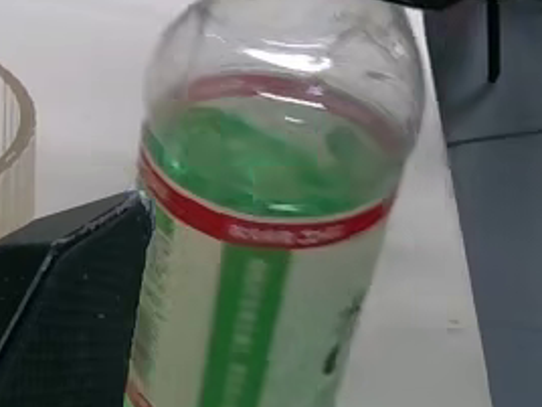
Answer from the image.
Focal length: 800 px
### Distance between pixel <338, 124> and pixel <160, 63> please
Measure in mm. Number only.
43

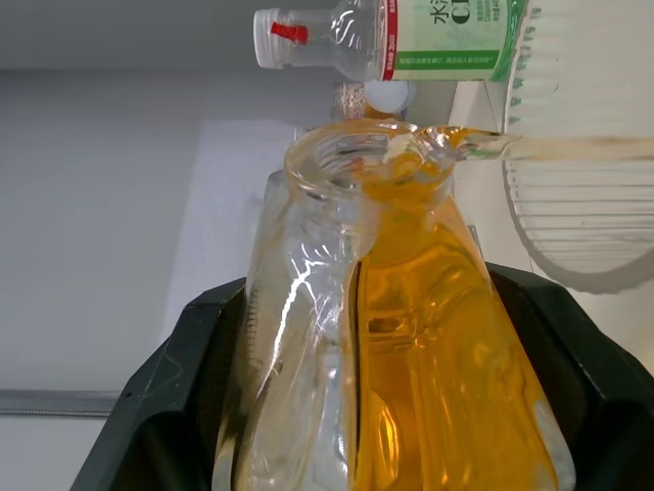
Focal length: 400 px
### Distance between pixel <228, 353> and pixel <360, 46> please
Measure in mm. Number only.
266

